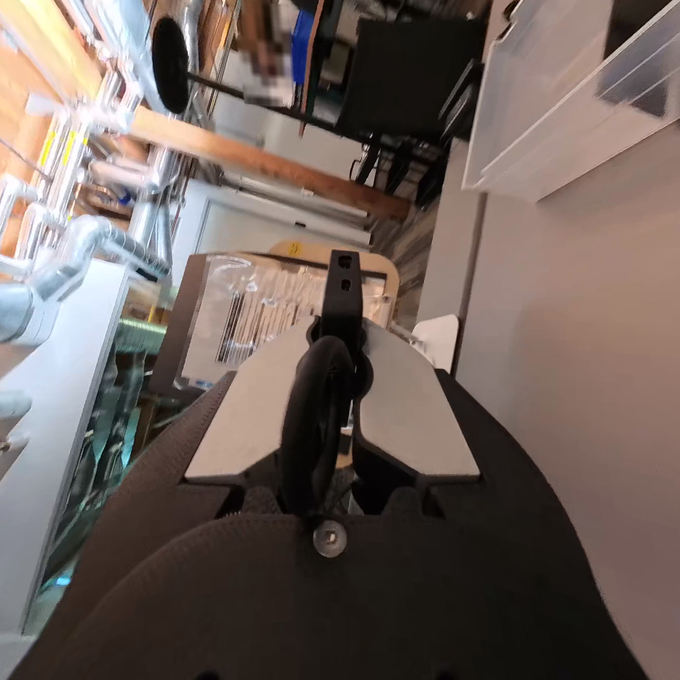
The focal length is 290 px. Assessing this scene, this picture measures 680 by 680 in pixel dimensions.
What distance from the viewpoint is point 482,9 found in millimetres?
2405

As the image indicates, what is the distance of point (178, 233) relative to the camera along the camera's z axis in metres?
3.768

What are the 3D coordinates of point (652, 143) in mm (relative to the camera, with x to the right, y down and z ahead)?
(283, -177, 258)

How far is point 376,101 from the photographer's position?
0.855 metres

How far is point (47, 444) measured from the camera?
226.1 centimetres

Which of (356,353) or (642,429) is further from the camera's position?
(642,429)

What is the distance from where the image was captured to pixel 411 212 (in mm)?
2979

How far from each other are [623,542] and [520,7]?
56.2cm

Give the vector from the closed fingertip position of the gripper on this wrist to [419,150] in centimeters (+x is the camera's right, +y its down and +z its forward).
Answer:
(64.6, -153.2, 217.2)

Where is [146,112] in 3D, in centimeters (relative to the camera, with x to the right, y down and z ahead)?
(-171.5, -202.0, 253.3)

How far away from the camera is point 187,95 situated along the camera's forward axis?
67.31 inches

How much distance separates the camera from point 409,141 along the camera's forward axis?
2.220 meters

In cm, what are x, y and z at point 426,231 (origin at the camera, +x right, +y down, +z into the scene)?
(75.7, -94.8, 248.4)

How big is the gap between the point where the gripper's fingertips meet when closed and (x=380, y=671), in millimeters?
119

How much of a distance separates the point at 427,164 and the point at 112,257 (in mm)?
3065

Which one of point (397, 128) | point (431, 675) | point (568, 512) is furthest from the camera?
point (397, 128)

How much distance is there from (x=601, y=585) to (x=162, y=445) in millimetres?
329

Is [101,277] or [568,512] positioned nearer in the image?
[568,512]

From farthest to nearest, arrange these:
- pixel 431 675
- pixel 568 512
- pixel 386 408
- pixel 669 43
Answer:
1. pixel 568 512
2. pixel 669 43
3. pixel 386 408
4. pixel 431 675

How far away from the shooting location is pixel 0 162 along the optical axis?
7.413 feet

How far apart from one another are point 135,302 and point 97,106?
6.266 feet

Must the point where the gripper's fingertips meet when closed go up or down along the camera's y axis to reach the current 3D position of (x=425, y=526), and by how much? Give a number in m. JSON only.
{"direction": "down", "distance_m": 0.041}

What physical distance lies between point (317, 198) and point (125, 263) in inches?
115.64

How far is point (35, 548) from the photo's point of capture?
7.225ft

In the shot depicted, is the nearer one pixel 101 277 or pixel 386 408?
pixel 386 408

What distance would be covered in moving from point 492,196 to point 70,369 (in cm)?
310.9

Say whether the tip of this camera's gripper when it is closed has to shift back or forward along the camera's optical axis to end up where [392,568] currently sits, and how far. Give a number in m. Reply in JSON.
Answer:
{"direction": "back", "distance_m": 0.098}
